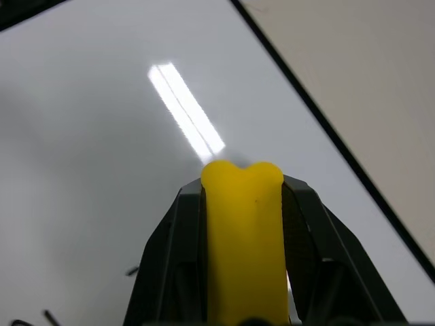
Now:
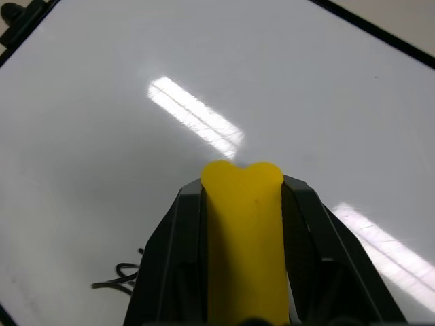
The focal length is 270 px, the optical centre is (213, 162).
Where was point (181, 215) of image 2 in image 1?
on the gripper
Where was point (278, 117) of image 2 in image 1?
hidden
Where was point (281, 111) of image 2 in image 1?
hidden
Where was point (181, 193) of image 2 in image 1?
on the gripper
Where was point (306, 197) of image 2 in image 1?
on the gripper
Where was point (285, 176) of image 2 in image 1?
on the gripper
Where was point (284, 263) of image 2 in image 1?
on the gripper
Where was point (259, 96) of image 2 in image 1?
hidden
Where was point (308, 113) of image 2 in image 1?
hidden
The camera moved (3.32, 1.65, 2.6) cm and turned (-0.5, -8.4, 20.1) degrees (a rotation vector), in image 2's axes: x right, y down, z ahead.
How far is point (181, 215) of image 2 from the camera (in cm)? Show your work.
Match in image 1: it moves with the camera, so can't triangulate
Depth: about 7.1 cm
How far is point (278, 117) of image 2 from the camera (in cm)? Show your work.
Match in image 1: hidden, so can't triangulate
Depth: about 11.8 cm
